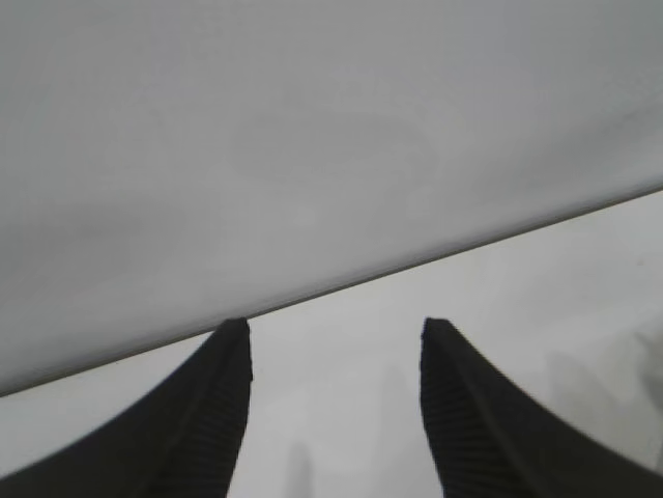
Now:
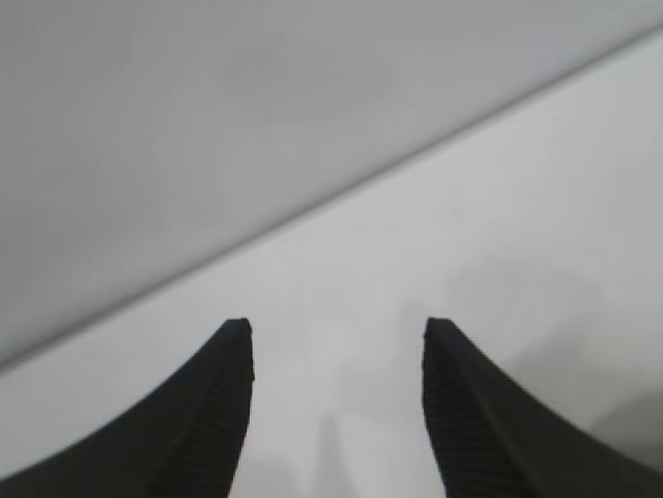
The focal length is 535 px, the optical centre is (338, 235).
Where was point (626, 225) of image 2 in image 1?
out of view
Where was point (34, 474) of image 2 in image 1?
on the gripper
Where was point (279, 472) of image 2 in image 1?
out of view
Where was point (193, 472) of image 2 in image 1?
on the gripper
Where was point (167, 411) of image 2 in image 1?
on the gripper
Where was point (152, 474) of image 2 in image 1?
on the gripper
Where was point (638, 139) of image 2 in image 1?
out of view
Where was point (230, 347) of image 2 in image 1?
on the gripper
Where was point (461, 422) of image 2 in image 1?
on the gripper
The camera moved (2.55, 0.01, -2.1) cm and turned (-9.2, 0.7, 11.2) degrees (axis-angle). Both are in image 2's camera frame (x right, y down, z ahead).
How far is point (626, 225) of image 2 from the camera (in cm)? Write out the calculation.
Same point in image 1: out of view, so can't triangulate
Depth by eye ≈ 36.8 cm
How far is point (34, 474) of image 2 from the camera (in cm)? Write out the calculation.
Same point in image 1: it moves with the camera, so can't triangulate
Depth by eye ≈ 6.4 cm
